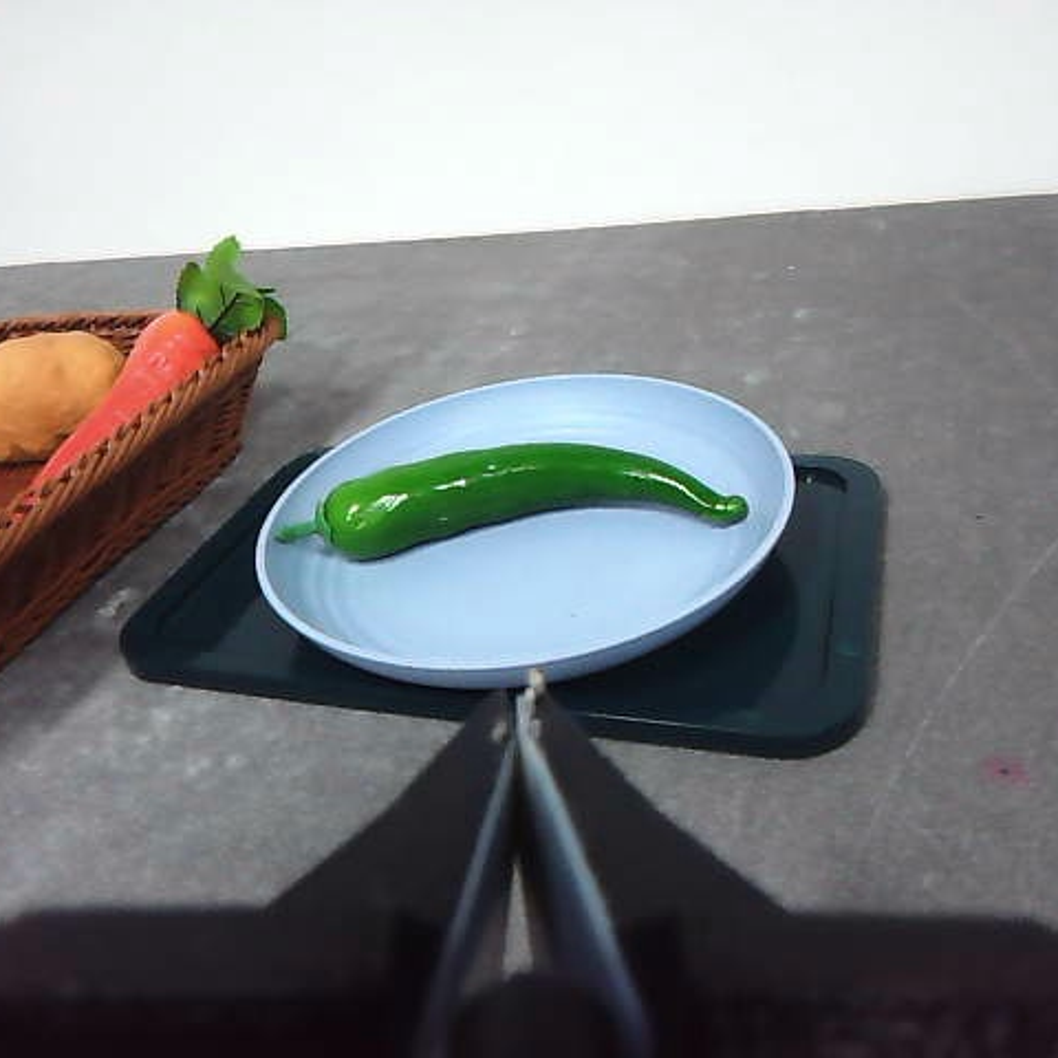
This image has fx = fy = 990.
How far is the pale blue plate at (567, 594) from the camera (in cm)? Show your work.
Real size ≈ 18.6 cm
Edges: (261, 582), (792, 483)
Size in pixels = √((792 - 261)² + (582 - 483)²) = 540 px
Depth = focal length × real size / size in pixels = 990 × 18.6 / 540 = 34.1 cm
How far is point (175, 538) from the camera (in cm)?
43.8
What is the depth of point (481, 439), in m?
0.437
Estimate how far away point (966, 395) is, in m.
0.438
